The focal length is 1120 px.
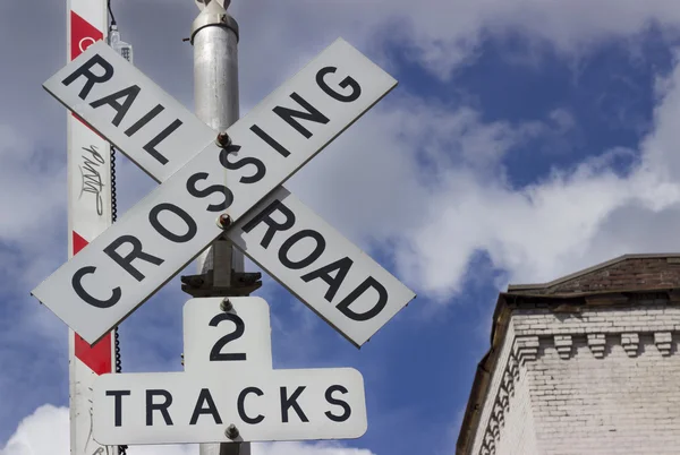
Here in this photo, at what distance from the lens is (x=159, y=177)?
14.1ft

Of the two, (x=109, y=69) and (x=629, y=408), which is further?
(x=629, y=408)

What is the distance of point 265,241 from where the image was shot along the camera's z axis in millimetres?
4191

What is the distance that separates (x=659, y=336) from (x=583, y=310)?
1143 mm

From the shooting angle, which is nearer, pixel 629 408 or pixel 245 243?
pixel 245 243

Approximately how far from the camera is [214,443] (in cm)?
386

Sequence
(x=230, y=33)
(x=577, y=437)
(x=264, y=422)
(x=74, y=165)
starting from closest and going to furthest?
(x=264, y=422) → (x=230, y=33) → (x=74, y=165) → (x=577, y=437)

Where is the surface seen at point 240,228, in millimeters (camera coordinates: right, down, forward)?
(-371, 2, 4195)

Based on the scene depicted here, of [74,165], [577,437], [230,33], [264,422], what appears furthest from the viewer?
[577,437]

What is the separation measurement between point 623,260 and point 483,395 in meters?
3.84

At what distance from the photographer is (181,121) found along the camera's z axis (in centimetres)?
437

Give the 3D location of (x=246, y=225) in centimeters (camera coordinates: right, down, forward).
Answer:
(-35, -1, 420)

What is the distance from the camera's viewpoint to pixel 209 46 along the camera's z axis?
456 centimetres

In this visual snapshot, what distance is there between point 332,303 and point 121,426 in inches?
34.4

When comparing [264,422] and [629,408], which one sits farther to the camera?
[629,408]

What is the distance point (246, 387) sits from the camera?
12.9ft

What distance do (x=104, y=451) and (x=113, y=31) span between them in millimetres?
4359

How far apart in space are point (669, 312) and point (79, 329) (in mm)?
13743

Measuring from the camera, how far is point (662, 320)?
16.3 m

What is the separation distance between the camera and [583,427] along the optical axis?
15891 mm

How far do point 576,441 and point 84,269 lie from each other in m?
12.8

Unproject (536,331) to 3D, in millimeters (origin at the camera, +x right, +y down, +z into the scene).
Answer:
(2878, 1518, 16422)

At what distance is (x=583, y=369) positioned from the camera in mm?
16266
